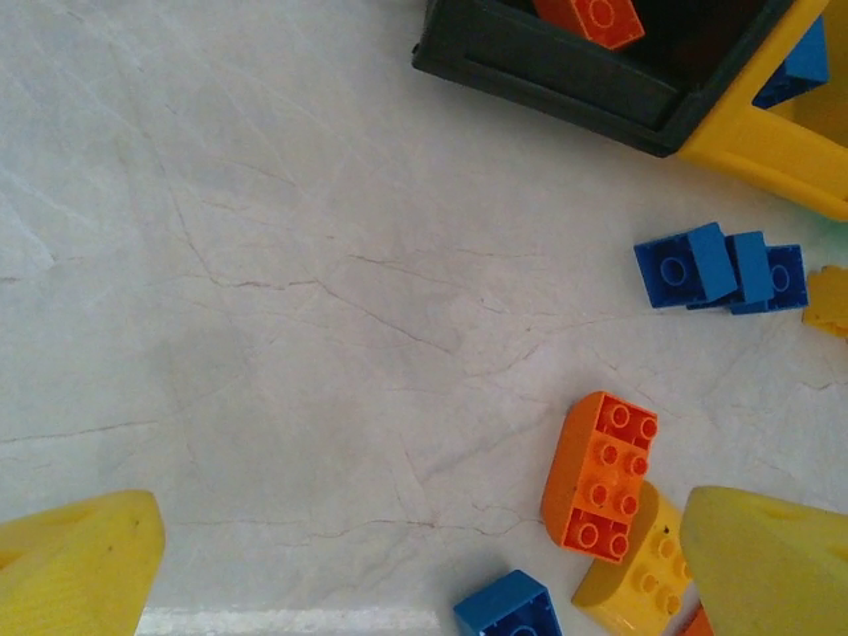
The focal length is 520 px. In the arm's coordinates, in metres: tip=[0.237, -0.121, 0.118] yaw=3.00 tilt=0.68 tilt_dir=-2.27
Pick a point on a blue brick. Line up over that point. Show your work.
Blue brick: pixel (508, 614)
Where the gripper would land: (306, 448)
Gap right in the picture ~ 0.068 m
Gap up in the picture ~ -0.058 m
Picture right, in the arm's axes = (cos(yaw), sin(yaw)) = (cos(3.00), sin(3.00)) = (-0.990, 0.141)
Picture up, in the arm's axes = (-sin(yaw), cos(yaw)) = (-0.141, -0.990)
Move = gap right * picture right + gap up * picture up = 0.068 * (-0.990, 0.141) + (-0.058) * (-0.141, -0.990) = (-0.059, 0.067) m
New position = tip + move = (0.237, -0.121) + (-0.059, 0.067) = (0.178, -0.054) m
Length of the move = sqrt((-0.059)**2 + 0.067**2) = 0.089 m
Lined up before the move (within 0.02 m)? 0.089 >= 0.02, so no
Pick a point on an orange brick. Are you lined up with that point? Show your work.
Orange brick: pixel (600, 477)
Where the gripper would land: (306, 448)
Gap right in the picture ~ 0.113 m
Gap up in the picture ~ -0.015 m
Picture right, in the arm's axes = (cos(yaw), sin(yaw)) = (cos(3.00), sin(3.00)) = (-0.990, 0.141)
Picture up, in the arm's axes = (-sin(yaw), cos(yaw)) = (-0.141, -0.990)
Move = gap right * picture right + gap up * picture up = 0.113 * (-0.990, 0.141) + (-0.015) * (-0.141, -0.990) = (-0.110, 0.031) m
New position = tip + move = (0.237, -0.121) + (-0.110, 0.031) = (0.127, -0.090) m
Length of the move = sqrt((-0.110)**2 + 0.031**2) = 0.114 m
Lined up (within 0.02 m)? 0.114 >= 0.02, so no
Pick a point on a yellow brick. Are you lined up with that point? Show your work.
Yellow brick: pixel (635, 573)
Where the gripper would land: (306, 448)
Gap right in the picture ~ 0.130 m
Gap up in the picture ~ -0.055 m
Picture right, in the arm's axes = (cos(yaw), sin(yaw)) = (cos(3.00), sin(3.00)) = (-0.990, 0.141)
Picture up, in the arm's axes = (-sin(yaw), cos(yaw)) = (-0.141, -0.990)
Move = gap right * picture right + gap up * picture up = 0.130 * (-0.990, 0.141) + (-0.055) * (-0.141, -0.990) = (-0.121, 0.073) m
New position = tip + move = (0.237, -0.121) + (-0.121, 0.073) = (0.116, -0.048) m
Length of the move = sqrt((-0.121)**2 + 0.073**2) = 0.141 m
Lined up (within 0.02 m)? 0.141 >= 0.02, so no
